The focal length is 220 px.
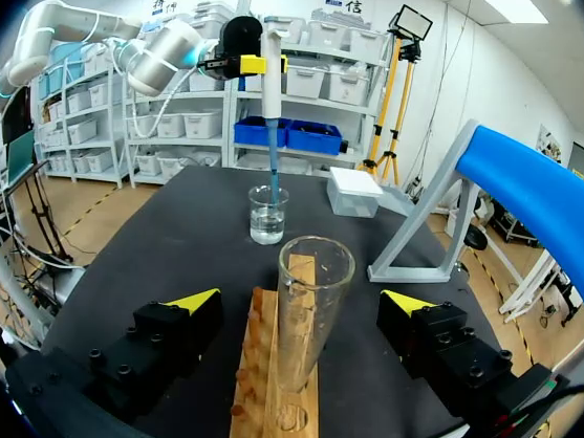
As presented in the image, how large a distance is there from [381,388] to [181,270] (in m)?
0.311

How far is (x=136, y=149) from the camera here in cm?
193.5

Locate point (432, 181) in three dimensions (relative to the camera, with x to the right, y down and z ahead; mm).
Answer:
(180, -47, 240)

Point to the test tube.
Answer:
(312, 297)

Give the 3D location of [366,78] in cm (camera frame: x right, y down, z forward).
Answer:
(52.3, -101.2, 128.8)

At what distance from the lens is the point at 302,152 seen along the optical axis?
1.680 metres

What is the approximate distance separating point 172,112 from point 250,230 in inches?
91.78

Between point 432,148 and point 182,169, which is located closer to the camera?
point 182,169

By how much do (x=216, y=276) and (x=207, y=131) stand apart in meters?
1.717

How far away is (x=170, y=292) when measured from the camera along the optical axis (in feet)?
0.861

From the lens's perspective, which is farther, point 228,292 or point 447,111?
point 447,111

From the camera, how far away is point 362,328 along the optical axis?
0.822 ft

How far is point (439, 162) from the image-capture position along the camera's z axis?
2.166 metres

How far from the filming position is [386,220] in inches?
18.90

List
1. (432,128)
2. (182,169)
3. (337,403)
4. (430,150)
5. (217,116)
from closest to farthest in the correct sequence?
(337,403), (182,169), (217,116), (432,128), (430,150)

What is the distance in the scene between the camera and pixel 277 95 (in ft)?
0.821

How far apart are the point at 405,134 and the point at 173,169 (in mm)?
2381

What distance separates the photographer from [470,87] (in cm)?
160.9
